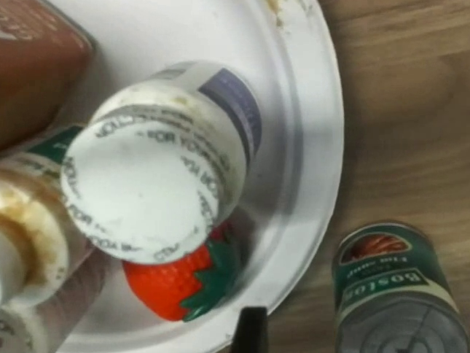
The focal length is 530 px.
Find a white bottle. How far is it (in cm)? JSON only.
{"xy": [161, 153], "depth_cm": 12.8}
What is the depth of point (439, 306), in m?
0.171
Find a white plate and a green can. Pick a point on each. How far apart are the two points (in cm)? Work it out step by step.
White plate: pixel (252, 28), depth ≈ 18.5 cm
Green can: pixel (404, 339), depth ≈ 17.5 cm
Difference across the image ≈ 11.8 cm
Depth difference = 18.5 - 17.5 = 1.0 cm
Distance = √(difference across the image² + depth difference²) = √(11.8² + 1.0²) = 11.8 cm
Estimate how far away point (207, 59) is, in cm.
19.8
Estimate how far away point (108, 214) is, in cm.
13.5
